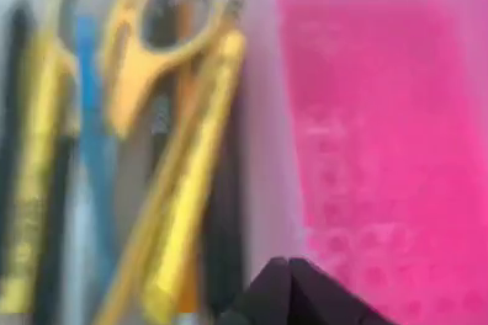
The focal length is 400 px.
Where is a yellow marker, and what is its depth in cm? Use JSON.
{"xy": [180, 233], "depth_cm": 16.8}
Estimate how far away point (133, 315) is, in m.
0.165
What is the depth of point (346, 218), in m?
0.200
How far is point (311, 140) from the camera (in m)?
0.208
